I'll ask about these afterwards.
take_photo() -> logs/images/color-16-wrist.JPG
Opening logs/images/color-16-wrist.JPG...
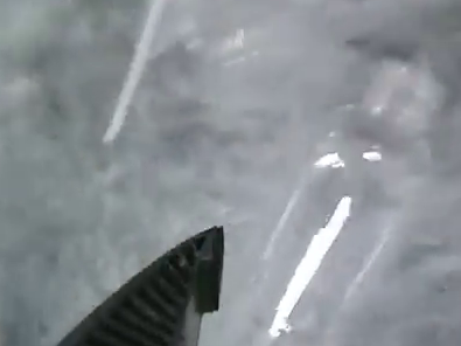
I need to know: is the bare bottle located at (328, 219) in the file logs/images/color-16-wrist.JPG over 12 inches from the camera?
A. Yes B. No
B
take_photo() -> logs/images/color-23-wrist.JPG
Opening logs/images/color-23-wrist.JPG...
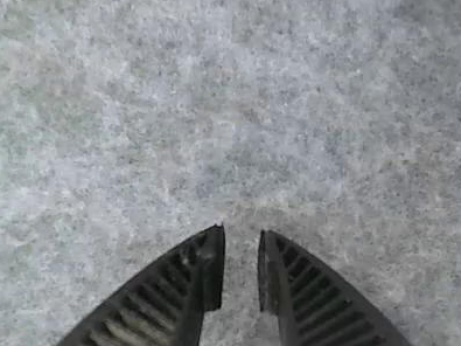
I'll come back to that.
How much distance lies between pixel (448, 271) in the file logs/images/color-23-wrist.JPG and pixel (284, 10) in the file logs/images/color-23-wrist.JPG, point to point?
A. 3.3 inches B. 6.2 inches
A
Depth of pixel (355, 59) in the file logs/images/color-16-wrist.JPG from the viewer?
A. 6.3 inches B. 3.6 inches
A
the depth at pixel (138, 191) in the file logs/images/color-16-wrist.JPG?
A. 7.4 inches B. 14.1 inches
A
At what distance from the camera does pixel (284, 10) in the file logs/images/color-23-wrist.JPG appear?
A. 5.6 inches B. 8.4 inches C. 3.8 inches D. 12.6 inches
A
